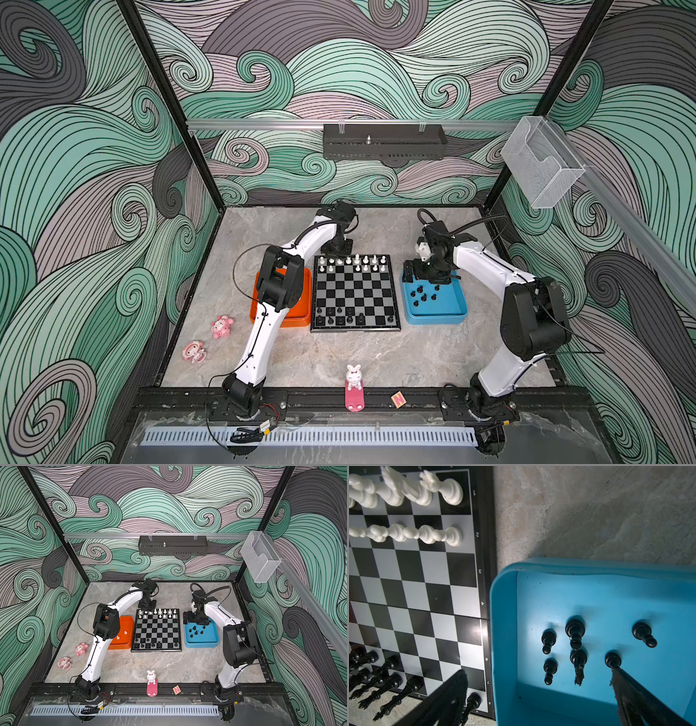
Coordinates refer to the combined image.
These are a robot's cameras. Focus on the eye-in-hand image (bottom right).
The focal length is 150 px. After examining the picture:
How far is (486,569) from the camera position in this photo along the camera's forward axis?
0.486 feet

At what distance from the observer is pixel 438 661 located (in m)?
0.204

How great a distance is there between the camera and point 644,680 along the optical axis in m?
0.141

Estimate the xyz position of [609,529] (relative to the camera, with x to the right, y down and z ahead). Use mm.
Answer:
(75, -54, 119)

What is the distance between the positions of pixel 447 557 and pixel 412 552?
42mm

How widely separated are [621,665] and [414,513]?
25.3 cm

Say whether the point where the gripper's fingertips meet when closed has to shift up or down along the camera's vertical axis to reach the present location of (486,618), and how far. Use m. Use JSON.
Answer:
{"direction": "up", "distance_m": 0.026}

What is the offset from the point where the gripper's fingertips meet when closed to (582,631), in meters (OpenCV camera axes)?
(0.049, -0.016, 0.044)

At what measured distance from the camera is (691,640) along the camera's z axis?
118mm

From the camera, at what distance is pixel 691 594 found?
0.358 ft

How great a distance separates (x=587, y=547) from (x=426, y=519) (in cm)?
15.5

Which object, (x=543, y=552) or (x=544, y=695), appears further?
(x=544, y=695)

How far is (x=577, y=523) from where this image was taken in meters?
0.125

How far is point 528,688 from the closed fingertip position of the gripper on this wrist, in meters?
0.114

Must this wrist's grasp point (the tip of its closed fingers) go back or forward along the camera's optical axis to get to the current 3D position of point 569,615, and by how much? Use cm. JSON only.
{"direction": "forward", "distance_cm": 5.3}

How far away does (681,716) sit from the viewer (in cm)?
13.7

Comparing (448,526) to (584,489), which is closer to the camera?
(584,489)

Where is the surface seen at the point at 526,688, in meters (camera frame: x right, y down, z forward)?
(0.007, 0.112, 0.191)

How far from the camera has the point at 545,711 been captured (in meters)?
0.191

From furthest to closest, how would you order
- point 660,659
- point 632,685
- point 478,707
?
point 478,707
point 660,659
point 632,685

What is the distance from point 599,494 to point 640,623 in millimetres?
114

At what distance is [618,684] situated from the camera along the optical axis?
8.2cm

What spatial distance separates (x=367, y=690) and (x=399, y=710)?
0.098 metres

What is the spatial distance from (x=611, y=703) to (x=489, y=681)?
14.6 cm

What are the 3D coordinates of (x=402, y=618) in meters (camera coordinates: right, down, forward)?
(-0.147, 0.026, 0.200)

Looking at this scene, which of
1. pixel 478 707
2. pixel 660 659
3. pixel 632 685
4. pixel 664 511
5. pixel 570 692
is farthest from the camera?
pixel 478 707
